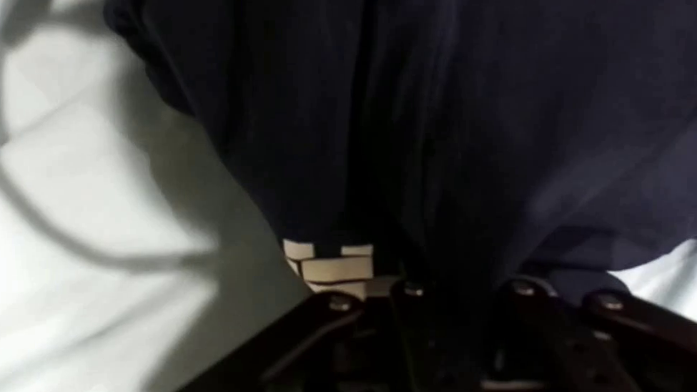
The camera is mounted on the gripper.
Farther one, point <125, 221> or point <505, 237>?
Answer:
point <125, 221>
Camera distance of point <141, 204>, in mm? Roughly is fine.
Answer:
204
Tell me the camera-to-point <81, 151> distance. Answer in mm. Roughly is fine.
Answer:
201
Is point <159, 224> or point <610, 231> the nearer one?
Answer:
point <610, 231>
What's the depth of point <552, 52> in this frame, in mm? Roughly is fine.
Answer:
127
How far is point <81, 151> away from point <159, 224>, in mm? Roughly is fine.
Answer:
40
